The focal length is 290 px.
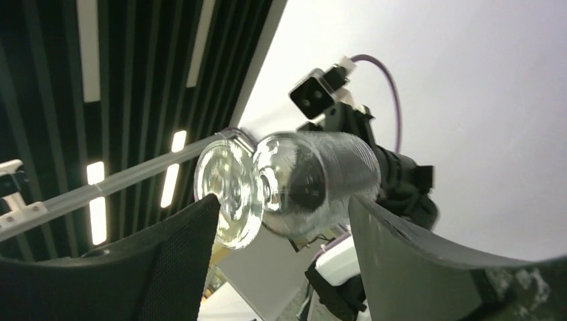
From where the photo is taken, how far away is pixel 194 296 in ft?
0.358

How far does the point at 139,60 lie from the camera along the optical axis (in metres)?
1.829

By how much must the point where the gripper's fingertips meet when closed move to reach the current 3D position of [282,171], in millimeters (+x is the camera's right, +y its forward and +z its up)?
(-1, 16, 14)

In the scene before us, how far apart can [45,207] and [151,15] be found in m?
1.481

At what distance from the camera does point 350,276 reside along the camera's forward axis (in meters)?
0.485

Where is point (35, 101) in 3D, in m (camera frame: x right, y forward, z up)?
(-1.337, 1.525, 0.334)

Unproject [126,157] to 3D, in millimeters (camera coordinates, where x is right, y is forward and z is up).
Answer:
(-1289, 2312, 51)

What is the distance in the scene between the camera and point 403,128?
2.186ft

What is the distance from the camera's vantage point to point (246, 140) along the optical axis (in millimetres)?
980

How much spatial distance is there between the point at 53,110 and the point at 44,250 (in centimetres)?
142.9

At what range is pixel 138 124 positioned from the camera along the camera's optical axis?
2.192 m

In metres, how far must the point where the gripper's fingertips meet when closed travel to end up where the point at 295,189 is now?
0.018

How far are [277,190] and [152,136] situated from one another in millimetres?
2494

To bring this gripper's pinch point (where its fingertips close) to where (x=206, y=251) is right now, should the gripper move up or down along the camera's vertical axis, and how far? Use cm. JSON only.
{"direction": "down", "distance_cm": 1.9}

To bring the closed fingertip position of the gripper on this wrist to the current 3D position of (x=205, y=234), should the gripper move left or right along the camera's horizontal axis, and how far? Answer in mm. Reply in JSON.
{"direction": "left", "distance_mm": 34}

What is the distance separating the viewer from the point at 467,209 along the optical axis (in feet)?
2.115

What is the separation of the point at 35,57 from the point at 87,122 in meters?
0.529

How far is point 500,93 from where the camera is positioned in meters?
0.530

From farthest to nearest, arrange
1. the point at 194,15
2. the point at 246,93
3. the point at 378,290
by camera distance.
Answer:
the point at 246,93 > the point at 194,15 > the point at 378,290

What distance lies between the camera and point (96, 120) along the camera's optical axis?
1.887 metres

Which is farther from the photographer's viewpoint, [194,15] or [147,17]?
[194,15]

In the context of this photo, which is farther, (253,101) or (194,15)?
(194,15)

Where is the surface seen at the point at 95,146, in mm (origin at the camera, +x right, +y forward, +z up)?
(-1350, 2027, 121)

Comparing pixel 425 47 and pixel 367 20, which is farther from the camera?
pixel 367 20

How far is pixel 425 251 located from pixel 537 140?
62.4 centimetres

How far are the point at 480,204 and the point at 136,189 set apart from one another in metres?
2.823

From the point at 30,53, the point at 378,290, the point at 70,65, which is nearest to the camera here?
the point at 378,290
